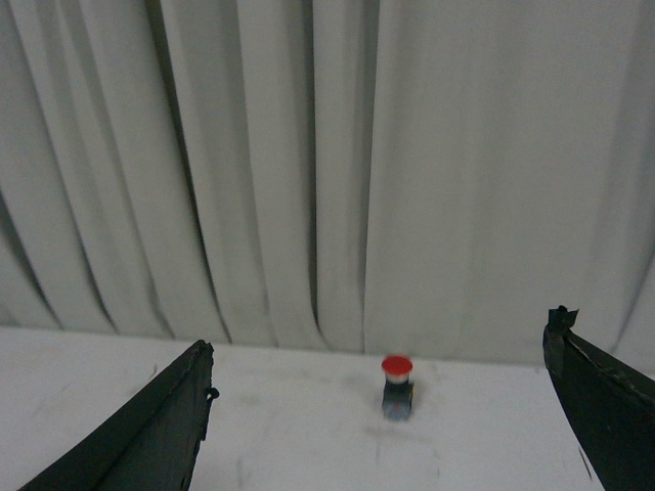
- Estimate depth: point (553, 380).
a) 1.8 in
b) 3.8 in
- b
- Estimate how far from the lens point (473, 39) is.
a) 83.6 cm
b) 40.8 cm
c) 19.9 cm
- b
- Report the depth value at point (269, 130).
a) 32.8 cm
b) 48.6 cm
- b
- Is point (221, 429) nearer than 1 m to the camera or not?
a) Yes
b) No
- a
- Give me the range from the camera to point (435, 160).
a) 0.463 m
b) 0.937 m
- a
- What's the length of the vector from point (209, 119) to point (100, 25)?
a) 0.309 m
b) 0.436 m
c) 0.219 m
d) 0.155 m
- d
